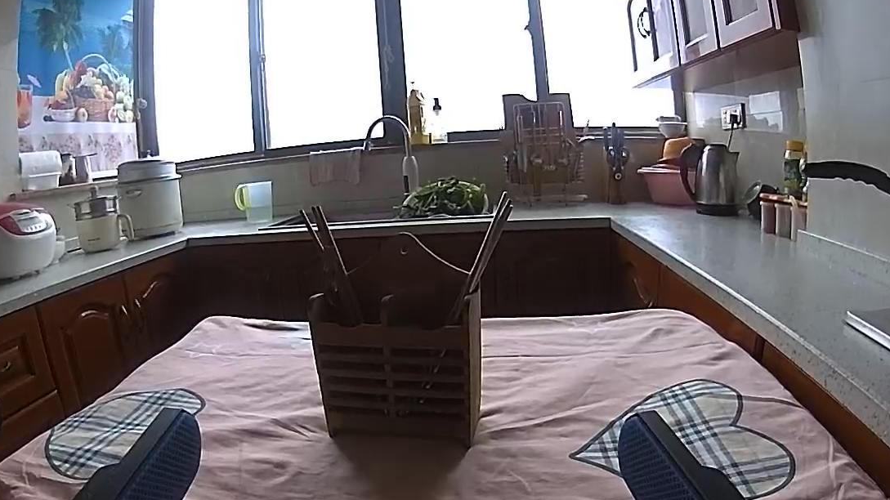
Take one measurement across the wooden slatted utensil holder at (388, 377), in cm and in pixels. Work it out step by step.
Physical size ≈ 18.7 cm
Opposite edges: (394, 236), (394, 435)
Size in pixels = 435 − 236 = 199 px
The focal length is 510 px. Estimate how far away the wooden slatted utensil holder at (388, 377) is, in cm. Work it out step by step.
Distance from the camera = focal length × physical size ÷ size in pixels = 510 × 18.7 ÷ 199 = 47.9 cm
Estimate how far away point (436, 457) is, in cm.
41.6
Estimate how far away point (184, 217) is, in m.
2.271
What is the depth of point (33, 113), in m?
1.586
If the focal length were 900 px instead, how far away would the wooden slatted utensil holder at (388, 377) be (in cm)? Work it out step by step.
Distance from the camera = focal length × physical size ÷ size in pixels = 900 × 18.7 ÷ 199 = 84.6 cm
